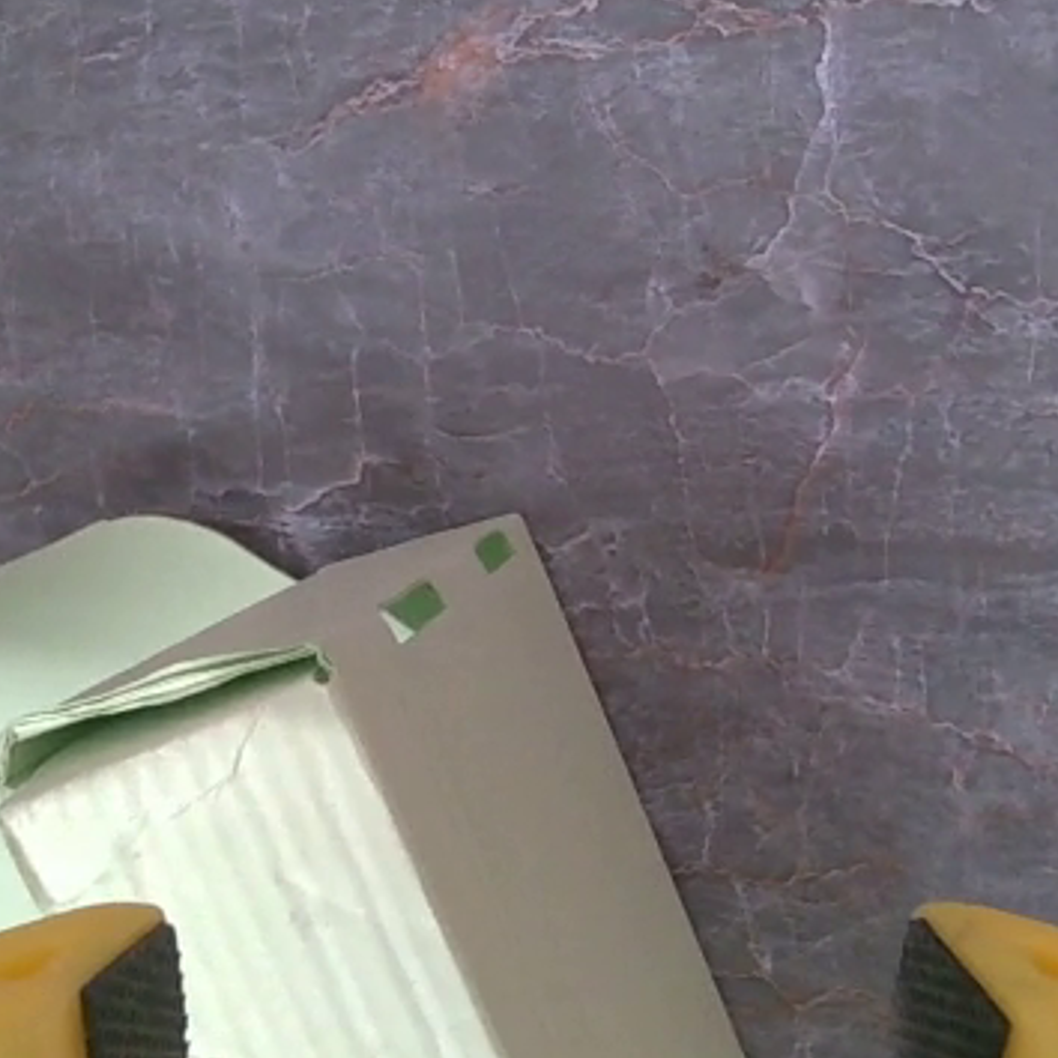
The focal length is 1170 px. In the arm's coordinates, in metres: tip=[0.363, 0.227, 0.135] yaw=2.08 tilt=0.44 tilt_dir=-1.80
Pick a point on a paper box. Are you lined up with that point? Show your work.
Paper box: pixel (464, 1035)
Spot straight below the gripper: (761, 617)
Offset right in the image ≈ -0.014 m
Offset up in the image ≈ -0.021 m
Image right, in the arm's axes = (cos(yaw), sin(yaw)) = (cos(2.08), sin(2.08)) = (-0.487, 0.873)
Image up, in the arm's axes = (-sin(yaw), cos(yaw)) = (-0.873, -0.487)
Move = offset right · image right + offset up · image up = -0.014 · (-0.487, 0.873) + (-0.021) · (-0.873, -0.487) = (0.025, -0.002) m
New position = tip + move = (0.363, 0.227) + (0.025, -0.002) = (0.388, 0.225) m
Distance to move = √(0.025² + (-0.002)²) = 0.025 m
Lined up (within 0.02 m)? 0.025 ≥ 0.02, so no
